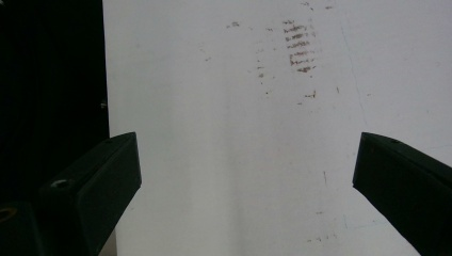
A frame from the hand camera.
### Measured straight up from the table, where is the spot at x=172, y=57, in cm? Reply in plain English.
The spot at x=172, y=57 is 0 cm above the table.

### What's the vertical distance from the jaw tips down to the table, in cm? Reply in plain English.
The fingertips are 16 cm off the table.

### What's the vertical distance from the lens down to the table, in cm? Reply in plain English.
The lens's height over the table is 27 cm.

